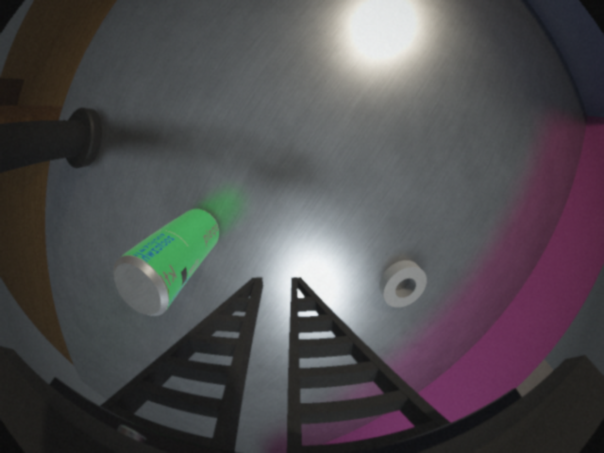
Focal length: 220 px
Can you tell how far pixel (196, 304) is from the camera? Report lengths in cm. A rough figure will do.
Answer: Looks like 29 cm.
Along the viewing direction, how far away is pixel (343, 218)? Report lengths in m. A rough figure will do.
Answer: 0.25 m from the camera.
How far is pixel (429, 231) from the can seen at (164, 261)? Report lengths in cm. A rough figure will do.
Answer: Just about 30 cm.
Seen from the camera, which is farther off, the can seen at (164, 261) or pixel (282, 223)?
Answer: I think pixel (282, 223).
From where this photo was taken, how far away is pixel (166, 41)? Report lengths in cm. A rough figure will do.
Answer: Depth: 17 cm.
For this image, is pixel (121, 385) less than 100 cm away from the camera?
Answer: yes
